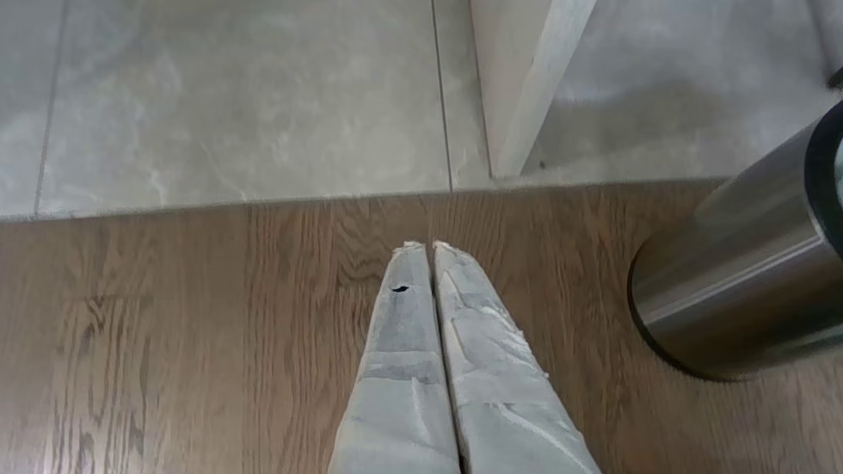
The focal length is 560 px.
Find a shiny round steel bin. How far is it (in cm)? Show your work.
Pixel: (786, 276)
Edge pixels: (767, 155), (824, 349)
Span in pixels = √((824 − 767)² + (349 − 155)²) = 202 px
Real span ≈ 19.1 cm
Depth = focal length × real span ÷ span in pixels = 560 × 19.1 ÷ 202 = 53.0 cm
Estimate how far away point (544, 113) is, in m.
0.65
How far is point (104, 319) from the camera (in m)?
0.76
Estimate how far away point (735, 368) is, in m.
0.65
